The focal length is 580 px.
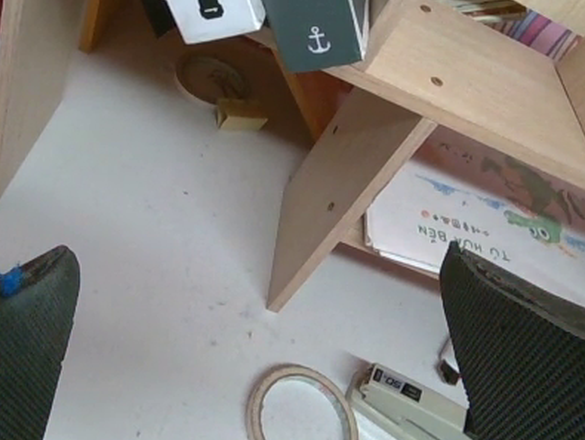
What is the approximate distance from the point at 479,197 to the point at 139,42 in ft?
1.36

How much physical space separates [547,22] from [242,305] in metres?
0.53

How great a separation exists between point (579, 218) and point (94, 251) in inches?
17.08

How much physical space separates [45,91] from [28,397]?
391 mm

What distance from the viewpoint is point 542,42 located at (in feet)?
2.45

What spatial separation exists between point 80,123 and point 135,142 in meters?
0.06

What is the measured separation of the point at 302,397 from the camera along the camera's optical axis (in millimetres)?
477

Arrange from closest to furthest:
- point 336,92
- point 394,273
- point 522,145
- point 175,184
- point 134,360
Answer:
point 522,145 → point 134,360 → point 175,184 → point 394,273 → point 336,92

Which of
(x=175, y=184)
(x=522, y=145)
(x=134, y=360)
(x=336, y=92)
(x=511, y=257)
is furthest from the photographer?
(x=336, y=92)

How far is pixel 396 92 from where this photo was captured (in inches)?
13.13

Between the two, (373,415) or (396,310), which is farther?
(396,310)

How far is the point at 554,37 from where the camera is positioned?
2.418 feet

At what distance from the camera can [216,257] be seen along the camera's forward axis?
0.52 metres

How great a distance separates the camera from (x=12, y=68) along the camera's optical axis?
33.7 centimetres

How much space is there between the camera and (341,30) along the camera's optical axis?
263 millimetres

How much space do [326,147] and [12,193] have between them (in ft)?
0.89

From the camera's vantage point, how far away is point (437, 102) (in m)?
0.34

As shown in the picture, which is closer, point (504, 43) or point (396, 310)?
point (504, 43)

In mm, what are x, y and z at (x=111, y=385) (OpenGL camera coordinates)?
(-129, -118, -415)

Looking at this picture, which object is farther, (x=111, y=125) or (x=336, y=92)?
(x=336, y=92)

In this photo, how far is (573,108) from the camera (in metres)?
0.42

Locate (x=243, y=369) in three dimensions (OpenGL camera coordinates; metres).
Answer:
(-0.039, -0.119, -0.470)

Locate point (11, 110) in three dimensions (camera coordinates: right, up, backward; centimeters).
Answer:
(-18.6, 7.2, -37.2)
